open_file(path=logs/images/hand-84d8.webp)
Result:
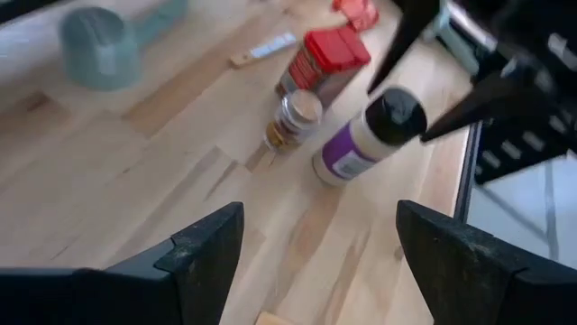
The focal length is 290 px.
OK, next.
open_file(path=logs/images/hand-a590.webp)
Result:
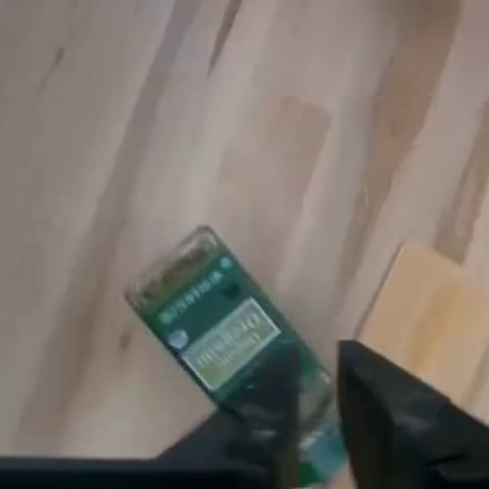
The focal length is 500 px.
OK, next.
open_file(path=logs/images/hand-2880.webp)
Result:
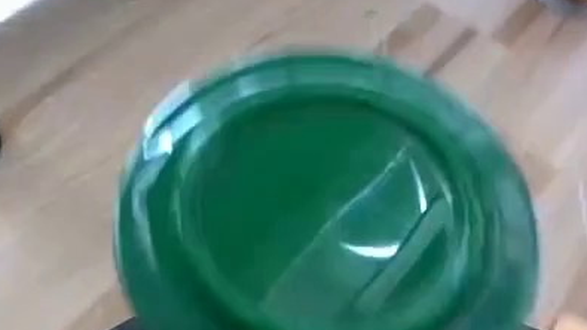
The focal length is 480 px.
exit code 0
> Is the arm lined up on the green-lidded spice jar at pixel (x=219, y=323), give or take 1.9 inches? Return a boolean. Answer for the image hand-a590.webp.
True
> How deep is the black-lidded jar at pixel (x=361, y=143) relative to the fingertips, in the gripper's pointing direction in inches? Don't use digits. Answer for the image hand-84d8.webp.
Five inches.
